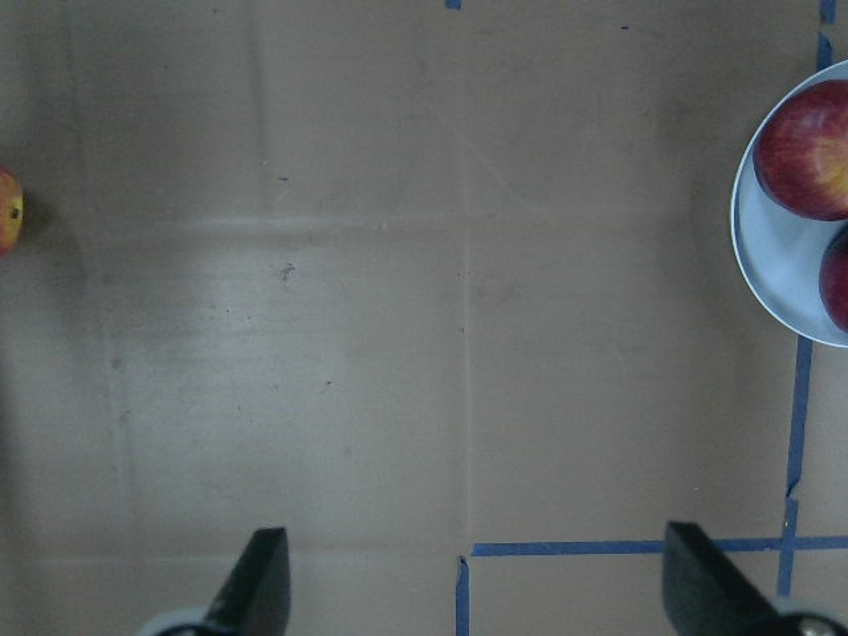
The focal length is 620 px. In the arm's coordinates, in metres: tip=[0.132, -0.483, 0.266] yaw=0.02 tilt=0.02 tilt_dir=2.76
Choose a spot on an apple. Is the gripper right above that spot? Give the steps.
Apple: pixel (802, 145)
Where the gripper would land: (452, 361)
Offset right in the image ≈ 0.193 m
Offset up in the image ≈ 0.129 m
Image right, in the arm's axes = (cos(yaw), sin(yaw)) = (cos(0.02), sin(0.02)) = (1.000, 0.020)
Image up, in the arm's axes = (-sin(yaw), cos(yaw)) = (-0.020, 1.000)
Move = offset right × image right + offset up × image up = 0.193 × (1.000, 0.020) + 0.129 × (-0.020, 1.000) = (0.190, 0.133) m
Goal = tip + move = (0.132, -0.483) + (0.190, 0.133) = (0.322, -0.350) m
Length of the move = √(0.190² + 0.133²) = 0.232 m
Lined up (within 0.02 m)? 0.232 ≥ 0.02, so no
